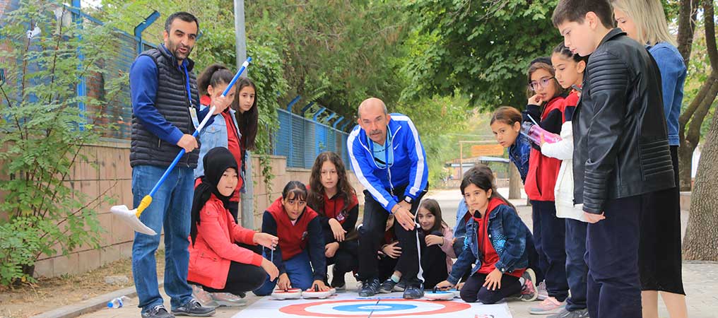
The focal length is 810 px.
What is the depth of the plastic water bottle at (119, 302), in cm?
646.9
